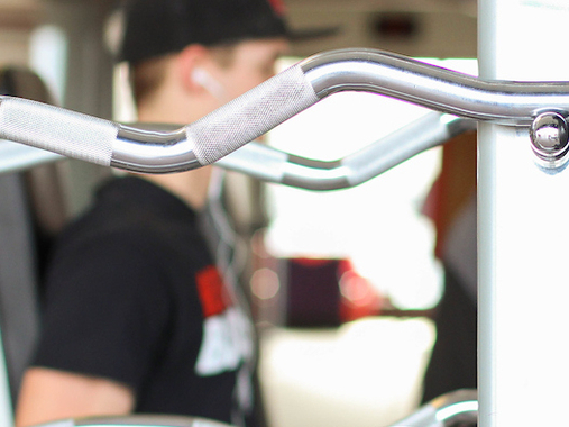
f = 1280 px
What's the depth to the black shirt sleeve at pixel column 103, row 309, in m? Just the number.
1.59
I'm curious how wide the black shirt sleeve at pixel column 103, row 309 is. [m] Just the number.
0.18
